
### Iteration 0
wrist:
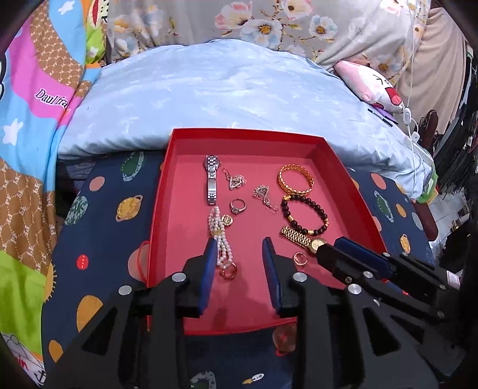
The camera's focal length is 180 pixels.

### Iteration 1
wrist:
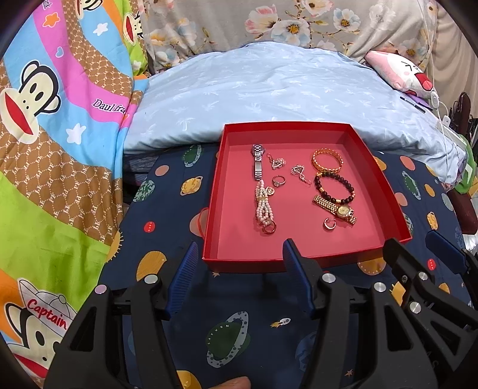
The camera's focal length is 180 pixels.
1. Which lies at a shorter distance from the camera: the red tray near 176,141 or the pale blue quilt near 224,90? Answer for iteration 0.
red tray
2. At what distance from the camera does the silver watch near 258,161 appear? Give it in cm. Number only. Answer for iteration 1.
29.4
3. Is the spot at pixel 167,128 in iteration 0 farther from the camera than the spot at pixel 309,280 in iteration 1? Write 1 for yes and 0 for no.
1
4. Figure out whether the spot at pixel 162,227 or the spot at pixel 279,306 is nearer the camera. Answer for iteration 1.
spot at pixel 279,306
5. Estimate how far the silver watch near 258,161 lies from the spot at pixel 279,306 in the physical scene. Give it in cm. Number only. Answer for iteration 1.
21.5
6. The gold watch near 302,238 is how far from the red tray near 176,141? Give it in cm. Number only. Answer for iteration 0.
21.0
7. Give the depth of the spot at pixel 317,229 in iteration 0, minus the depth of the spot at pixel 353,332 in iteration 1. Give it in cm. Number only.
8.9
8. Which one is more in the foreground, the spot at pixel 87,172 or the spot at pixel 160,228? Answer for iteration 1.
spot at pixel 160,228
